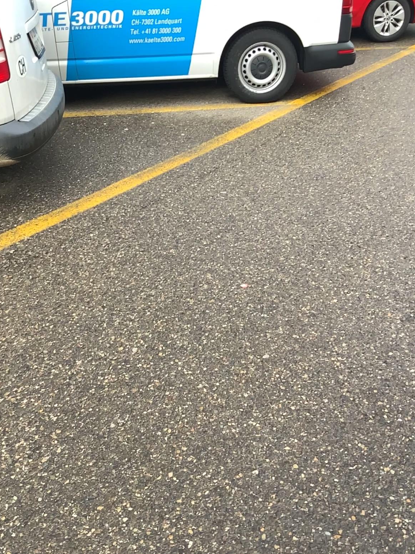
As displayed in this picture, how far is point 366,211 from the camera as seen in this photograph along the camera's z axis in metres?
3.31

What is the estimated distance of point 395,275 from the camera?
2717 millimetres

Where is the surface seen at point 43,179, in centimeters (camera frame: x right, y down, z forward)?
(-109, -65, 376)

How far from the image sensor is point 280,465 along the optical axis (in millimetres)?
1802

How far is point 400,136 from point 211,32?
6.11 ft

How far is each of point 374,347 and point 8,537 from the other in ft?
4.77

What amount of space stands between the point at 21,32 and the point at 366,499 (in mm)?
2720

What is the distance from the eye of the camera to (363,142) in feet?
14.0

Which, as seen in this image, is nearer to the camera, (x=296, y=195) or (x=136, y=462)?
(x=136, y=462)

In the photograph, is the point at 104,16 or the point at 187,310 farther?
the point at 104,16

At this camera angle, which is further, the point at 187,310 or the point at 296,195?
the point at 296,195

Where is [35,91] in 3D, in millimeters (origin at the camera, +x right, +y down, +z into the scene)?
(-964, -1038, 3136)

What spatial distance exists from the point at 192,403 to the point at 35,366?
2.13 feet

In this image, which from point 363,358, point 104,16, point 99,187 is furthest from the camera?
point 104,16

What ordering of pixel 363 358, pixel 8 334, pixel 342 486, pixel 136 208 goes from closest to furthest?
pixel 342 486, pixel 363 358, pixel 8 334, pixel 136 208

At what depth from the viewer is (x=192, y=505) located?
1.69m

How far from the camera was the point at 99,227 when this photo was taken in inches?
126

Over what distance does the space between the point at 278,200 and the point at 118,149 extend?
1.43m

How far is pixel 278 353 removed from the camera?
2266 mm

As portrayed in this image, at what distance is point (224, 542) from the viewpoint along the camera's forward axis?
159cm

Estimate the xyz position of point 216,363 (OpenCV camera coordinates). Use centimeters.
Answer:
(4, 33, 221)

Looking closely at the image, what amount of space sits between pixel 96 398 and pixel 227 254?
1144mm

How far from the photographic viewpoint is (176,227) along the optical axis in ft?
10.4
